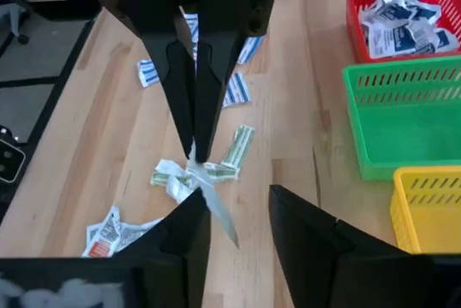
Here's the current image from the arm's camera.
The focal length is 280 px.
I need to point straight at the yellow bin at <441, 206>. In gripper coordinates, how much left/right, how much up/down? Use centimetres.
Right: 18.6 cm, down: 7.5 cm.
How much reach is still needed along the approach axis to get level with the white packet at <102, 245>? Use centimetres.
13.6 cm.
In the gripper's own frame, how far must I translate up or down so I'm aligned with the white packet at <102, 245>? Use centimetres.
Down: 13.3 cm.
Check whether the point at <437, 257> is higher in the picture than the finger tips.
No.
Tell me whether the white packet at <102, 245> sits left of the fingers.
Yes.
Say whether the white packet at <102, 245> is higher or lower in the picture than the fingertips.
Lower.
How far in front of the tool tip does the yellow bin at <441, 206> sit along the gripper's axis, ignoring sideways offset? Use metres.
0.116 m.
